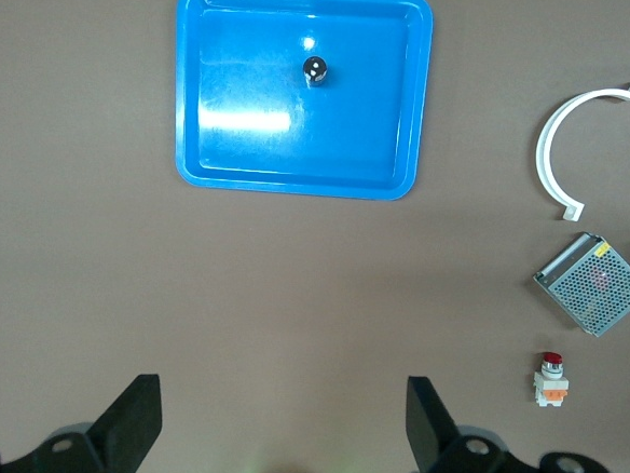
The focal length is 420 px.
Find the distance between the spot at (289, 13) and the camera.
Approx. 56.0 cm
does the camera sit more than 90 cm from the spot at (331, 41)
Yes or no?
No
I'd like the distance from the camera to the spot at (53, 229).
Approx. 63.0 cm
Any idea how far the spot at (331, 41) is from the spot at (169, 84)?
Approx. 23.3 cm
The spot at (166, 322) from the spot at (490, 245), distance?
Approx. 50.9 cm
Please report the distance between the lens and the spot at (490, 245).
Approx. 61.8 cm
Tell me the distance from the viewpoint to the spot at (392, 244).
Approx. 62.1 cm
